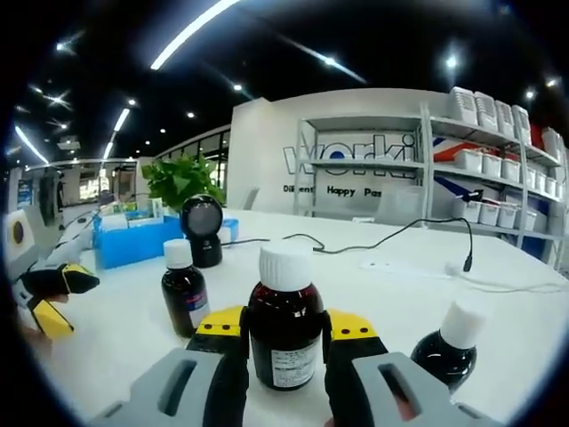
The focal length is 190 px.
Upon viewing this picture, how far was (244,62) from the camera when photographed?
1977mm

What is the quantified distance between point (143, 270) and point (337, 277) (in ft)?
1.205

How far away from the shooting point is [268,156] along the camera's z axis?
3.048 m

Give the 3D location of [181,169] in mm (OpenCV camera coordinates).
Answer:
(-419, -191, 611)

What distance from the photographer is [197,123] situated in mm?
3914

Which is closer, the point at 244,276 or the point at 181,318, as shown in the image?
the point at 181,318

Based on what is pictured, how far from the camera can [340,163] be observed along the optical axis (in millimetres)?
2087

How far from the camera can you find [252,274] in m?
0.317

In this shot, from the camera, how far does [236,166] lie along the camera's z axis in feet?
10.492

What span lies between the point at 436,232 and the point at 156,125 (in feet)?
19.115

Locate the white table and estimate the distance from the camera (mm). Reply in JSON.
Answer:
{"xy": [373, 293], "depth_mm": 253}

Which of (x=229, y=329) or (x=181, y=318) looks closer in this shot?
(x=229, y=329)

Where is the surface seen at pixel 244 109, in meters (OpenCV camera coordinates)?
(-0.871, -2.040, 2.996)

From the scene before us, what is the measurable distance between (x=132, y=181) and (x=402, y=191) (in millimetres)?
7347

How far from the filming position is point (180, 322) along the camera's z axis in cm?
14.0

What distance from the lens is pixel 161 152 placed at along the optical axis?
211.33 inches

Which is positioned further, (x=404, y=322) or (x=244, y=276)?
(x=244, y=276)

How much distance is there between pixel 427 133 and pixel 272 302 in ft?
7.033
